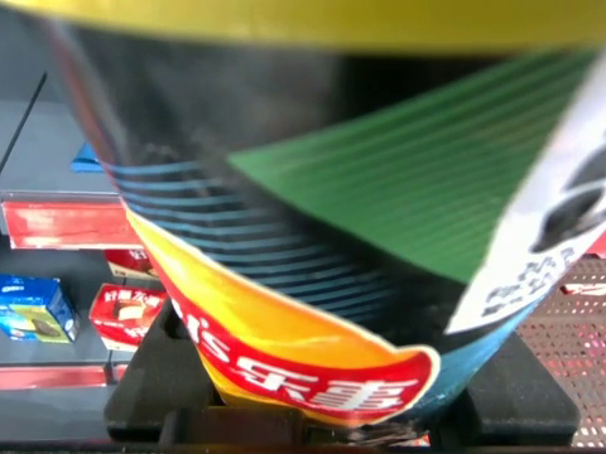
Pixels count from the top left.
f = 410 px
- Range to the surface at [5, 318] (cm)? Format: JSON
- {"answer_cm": 55.4}
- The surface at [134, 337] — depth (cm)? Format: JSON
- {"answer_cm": 57.7}
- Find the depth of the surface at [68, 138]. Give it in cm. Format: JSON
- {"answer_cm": 33.8}
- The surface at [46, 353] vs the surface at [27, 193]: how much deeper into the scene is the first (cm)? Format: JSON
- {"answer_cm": 30.9}
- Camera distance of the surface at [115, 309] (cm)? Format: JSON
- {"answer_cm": 55.1}
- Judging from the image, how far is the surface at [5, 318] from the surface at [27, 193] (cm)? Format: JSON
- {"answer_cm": 36.1}
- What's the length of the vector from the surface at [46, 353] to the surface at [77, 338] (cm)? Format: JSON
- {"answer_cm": 4.7}
